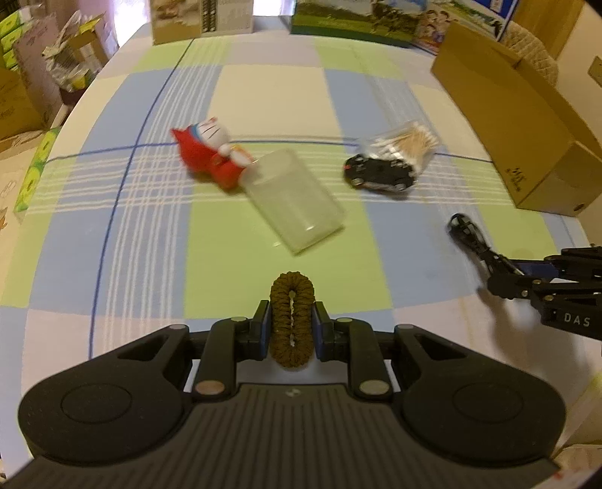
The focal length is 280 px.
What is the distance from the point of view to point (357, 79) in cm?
36.3

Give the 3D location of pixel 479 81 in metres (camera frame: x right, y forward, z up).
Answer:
(0.286, 0.309, 0.243)

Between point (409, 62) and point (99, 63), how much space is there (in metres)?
0.943

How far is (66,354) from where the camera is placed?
0.470 feet

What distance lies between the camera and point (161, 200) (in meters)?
0.220

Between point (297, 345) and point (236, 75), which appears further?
point (236, 75)

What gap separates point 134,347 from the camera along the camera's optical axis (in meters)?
0.074

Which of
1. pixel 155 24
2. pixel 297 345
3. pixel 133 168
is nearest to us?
pixel 297 345

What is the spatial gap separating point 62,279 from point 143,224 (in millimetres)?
88

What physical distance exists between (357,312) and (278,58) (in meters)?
0.378

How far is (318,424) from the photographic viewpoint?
5.0 cm

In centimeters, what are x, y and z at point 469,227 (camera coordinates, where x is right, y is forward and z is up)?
(16.4, 22.5, 1.2)

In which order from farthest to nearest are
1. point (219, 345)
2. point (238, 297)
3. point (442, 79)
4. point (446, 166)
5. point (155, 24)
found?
point (442, 79) > point (155, 24) > point (446, 166) > point (238, 297) > point (219, 345)

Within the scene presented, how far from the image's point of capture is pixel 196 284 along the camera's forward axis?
7.45 inches

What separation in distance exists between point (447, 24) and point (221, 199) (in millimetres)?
644

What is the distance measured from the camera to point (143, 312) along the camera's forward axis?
0.173m

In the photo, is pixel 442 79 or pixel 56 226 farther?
pixel 442 79

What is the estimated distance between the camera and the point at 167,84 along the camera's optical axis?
30.6cm

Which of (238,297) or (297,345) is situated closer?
(297,345)

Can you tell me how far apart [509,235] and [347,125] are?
0.231 m

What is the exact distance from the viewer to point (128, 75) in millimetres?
314

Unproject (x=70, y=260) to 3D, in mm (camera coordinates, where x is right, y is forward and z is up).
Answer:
(-185, 180, -17)

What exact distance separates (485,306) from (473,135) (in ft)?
0.916
